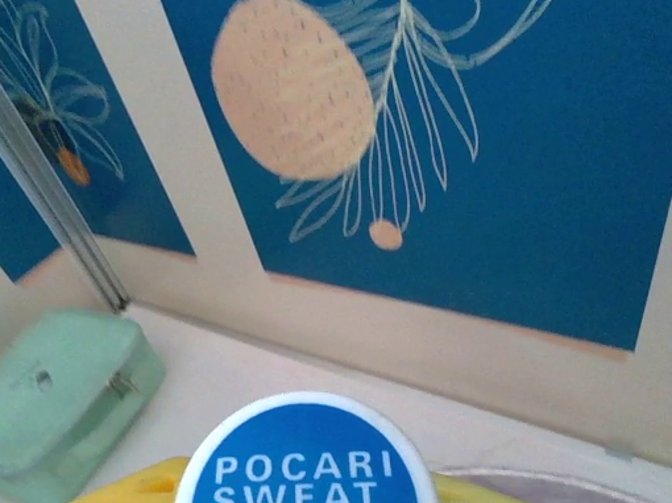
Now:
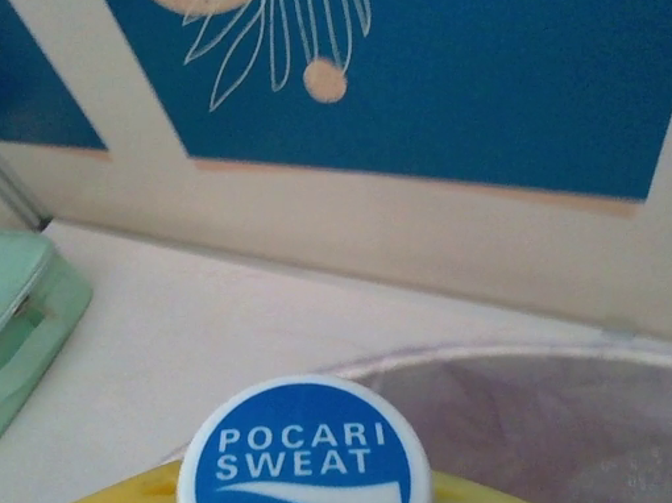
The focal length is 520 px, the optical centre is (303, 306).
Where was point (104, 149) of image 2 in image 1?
[193, 255]
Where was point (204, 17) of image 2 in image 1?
[296, 181]
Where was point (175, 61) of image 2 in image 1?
[267, 204]
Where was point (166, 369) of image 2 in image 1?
hidden
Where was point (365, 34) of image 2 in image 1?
[421, 210]
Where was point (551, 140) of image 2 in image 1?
[559, 298]
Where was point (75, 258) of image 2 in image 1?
[151, 339]
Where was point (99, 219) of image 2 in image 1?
[173, 306]
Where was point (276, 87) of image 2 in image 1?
[346, 233]
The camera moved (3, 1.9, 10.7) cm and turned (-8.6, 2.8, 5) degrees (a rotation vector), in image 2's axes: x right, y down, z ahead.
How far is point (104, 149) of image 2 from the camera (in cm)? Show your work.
Match in image 1: (193, 255)
Lens distortion: small
Without the rotation = (193, 255) rotated by (8.6, -2.8, -5) degrees = (155, 185)
Disparity in x = 155 − 104 = 51 px
Pixels from centre = 155 − 303 = -148 px
Depth = (focal length × move right − pixels from centre × move ahead) / disparity = (520 × 3 − (-148) × 10.7) / 51 = (1560 − (-1583.6)) / 51 = 3143.6 / 51 = 61.6 cm
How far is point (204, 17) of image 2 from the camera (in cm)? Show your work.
Match in image 1: (296, 181)
Lens distortion: small
Without the rotation = (296, 181) rotated by (8.6, -2.8, -5) degrees = (255, 97)
Disparity in y = 97 − 17 = 80 px
Pixels from centre = 97 − 306 = -209 px
Depth = (focal length × move down − pixels from centre × move ahead) / disparity = (520 × 1.9 − (-209) × 10.7) / 80 = (988 − (-2236.3)) / 80 = 3224.3 / 80 = 40.3 cm
